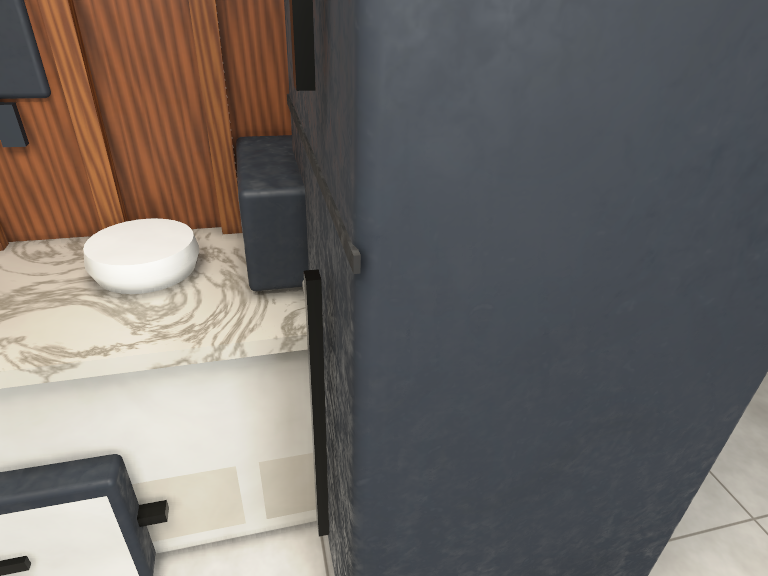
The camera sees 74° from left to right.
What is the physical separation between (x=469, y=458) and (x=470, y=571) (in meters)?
0.452

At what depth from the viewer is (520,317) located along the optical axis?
0.863 m

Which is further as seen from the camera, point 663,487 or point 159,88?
point 159,88

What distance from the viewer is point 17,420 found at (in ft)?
4.313

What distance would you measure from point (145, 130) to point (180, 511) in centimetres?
121.5

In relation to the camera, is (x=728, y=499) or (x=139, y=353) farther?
(x=728, y=499)

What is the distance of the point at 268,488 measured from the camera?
1.695 metres

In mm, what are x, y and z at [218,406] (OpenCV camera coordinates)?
(-469, 336, 1455)

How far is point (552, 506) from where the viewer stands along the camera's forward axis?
122.4 centimetres

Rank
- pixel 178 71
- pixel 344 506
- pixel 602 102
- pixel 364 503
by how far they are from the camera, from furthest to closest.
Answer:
1. pixel 178 71
2. pixel 344 506
3. pixel 364 503
4. pixel 602 102

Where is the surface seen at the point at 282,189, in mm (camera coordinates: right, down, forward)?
(-263, -255, 1328)

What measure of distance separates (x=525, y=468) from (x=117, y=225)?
4.480 feet

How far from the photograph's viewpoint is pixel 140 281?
1.422 meters

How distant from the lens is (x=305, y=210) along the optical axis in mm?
1364

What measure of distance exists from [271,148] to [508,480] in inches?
45.63

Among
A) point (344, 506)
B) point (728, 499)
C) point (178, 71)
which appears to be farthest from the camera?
point (728, 499)

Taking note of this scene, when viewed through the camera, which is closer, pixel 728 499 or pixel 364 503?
pixel 364 503

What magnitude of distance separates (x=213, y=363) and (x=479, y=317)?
2.706 feet

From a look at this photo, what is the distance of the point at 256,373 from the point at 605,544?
1.067 metres

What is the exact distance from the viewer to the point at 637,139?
0.732 meters

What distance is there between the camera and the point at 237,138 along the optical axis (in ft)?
5.534

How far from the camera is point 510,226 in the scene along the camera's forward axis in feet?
2.489

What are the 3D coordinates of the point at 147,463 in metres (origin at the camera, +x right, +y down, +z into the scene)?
(-0.693, 0.514, 1.503)
